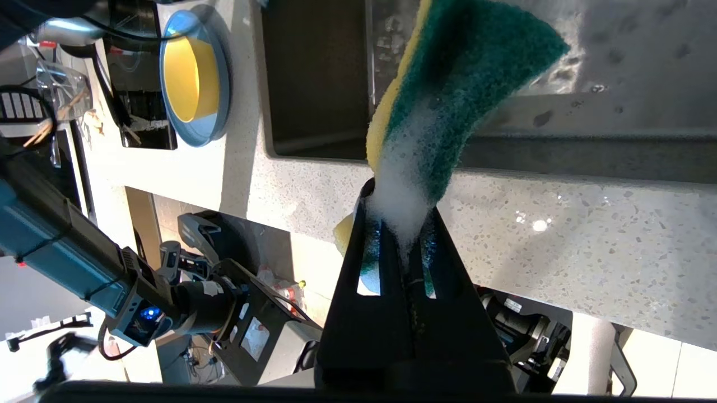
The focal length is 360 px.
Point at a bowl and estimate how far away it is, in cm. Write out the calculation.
Location: (185, 102)
Edge pixels: (185, 36), (197, 119)
Apparent size = sqrt((197 - 185)^2 + (119 - 36)^2) = 84 px
Physical size ≈ 12.5 cm
Distance from the camera = focal length * physical size / apparent size = 360 * 12.5 / 84 = 53.6 cm
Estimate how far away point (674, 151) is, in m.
0.32
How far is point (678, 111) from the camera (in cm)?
35.0
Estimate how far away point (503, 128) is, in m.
0.47
